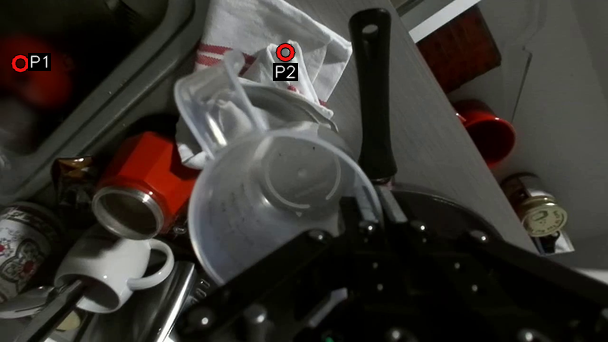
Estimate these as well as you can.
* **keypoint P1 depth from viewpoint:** 18.2 in
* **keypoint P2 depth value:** 13.1 in
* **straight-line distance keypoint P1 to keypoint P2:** 15.0 in
